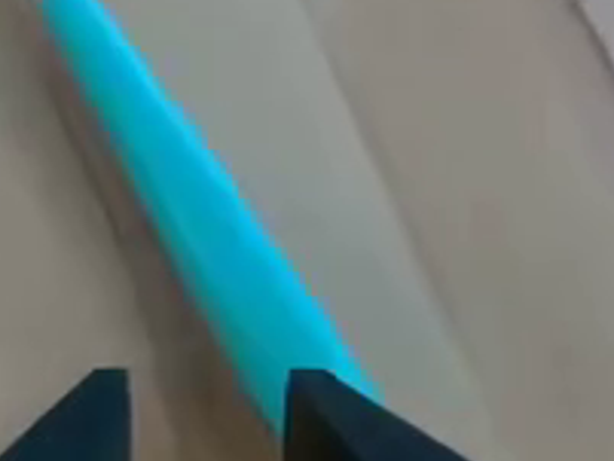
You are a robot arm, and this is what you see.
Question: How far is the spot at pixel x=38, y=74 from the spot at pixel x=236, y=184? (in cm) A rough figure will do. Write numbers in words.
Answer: five centimetres

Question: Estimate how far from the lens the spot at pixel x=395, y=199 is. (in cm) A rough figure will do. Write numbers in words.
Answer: twenty-one centimetres

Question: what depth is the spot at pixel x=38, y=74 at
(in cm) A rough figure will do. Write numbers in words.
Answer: twenty centimetres

